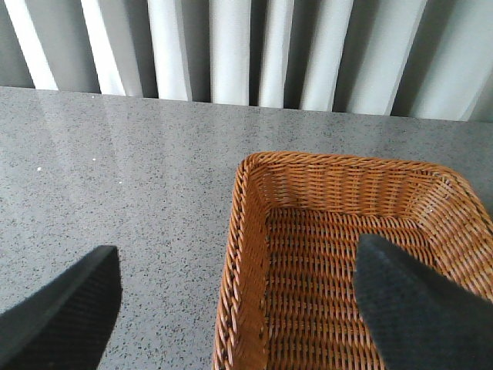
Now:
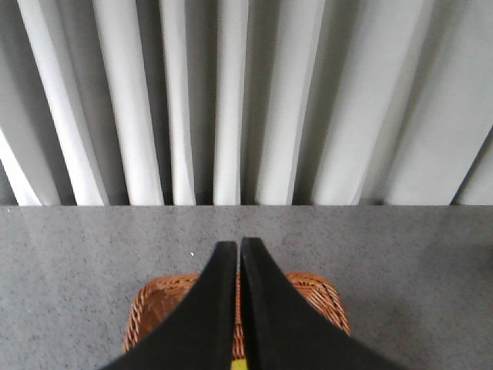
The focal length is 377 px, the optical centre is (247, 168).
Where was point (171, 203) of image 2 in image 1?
[256, 105]
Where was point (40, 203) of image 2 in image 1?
[124, 94]
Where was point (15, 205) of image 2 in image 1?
[99, 93]
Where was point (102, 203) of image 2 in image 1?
[185, 99]
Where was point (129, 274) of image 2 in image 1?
[219, 161]
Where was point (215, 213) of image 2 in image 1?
[305, 116]
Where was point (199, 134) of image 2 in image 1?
[299, 20]
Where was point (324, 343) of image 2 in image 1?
on the gripper
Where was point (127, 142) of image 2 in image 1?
[222, 24]
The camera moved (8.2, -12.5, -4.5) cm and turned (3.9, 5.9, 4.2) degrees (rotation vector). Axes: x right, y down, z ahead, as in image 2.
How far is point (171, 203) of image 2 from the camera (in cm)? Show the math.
Match in image 1: (256, 105)
Lens distortion: small
Corrected for the turn = (256, 105) rotated by (-3.9, -5.9, -4.2) degrees = (214, 132)
Parallax in y = 132 - 203 = -71 px
Pixels from centre = 132 - 168 = -36 px
Depth = (focal length × move down - pixels from centre × move ahead) / parallax = (377 × (-12.5) - (-36) × (-4.5)) / (-71) = (-4712.5 - 162) / (-71) = -4874.5 / (-71) = 68.7 cm
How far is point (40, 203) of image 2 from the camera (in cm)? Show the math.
Match in image 1: (124, 94)
Lens distortion: small
Corrected for the turn = (124, 94) rotated by (-3.9, -5.9, -4.2) degrees = (77, 129)
Parallax in y = 129 - 203 = -74 px
Pixels from centre = 129 - 168 = -39 px
Depth = (focal length × move down - pixels from centre × move ahead) / parallax = (377 × (-12.5) - (-39) × (-4.5)) / (-74) = (-4712.5 - 175.5) / (-74) = -4888 / (-74) = 66.1 cm
